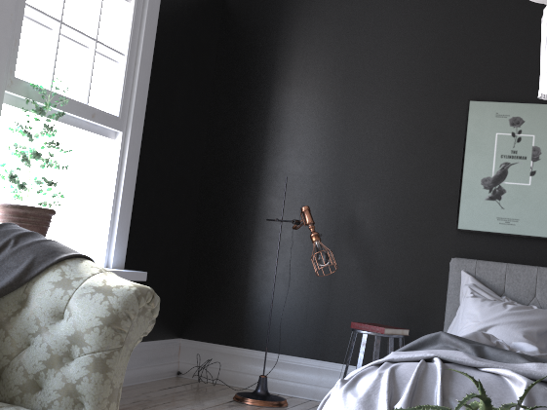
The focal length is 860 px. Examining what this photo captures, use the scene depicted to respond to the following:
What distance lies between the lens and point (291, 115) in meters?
7.59

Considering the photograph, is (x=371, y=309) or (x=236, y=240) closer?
(x=371, y=309)

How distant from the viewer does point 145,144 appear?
6831 millimetres

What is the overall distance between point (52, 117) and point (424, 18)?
11.5 feet

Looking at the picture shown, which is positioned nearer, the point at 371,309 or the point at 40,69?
the point at 40,69

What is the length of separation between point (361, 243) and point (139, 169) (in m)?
1.94

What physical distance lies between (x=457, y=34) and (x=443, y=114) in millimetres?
686

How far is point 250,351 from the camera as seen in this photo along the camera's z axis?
7.50m

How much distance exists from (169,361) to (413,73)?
3238 mm

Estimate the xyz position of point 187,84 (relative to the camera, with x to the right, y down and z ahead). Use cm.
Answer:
(-74, -104, 742)

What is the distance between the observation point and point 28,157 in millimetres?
5156

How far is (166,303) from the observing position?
24.4 ft

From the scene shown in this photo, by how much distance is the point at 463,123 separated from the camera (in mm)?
7069

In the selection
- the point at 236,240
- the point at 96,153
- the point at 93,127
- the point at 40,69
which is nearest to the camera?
the point at 40,69

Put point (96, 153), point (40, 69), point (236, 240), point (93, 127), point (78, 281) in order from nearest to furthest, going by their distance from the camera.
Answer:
point (78, 281) → point (40, 69) → point (93, 127) → point (96, 153) → point (236, 240)

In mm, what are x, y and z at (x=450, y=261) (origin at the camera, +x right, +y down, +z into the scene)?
(1403, 445, 6864)

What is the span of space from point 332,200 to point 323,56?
4.17ft

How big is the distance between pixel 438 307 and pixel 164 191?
2.43m

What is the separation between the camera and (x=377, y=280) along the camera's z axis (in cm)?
718

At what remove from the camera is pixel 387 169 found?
725cm

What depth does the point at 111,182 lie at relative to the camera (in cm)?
626

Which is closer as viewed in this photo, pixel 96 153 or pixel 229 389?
pixel 96 153

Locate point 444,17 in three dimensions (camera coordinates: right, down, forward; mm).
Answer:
(1436, -1583, 7210)
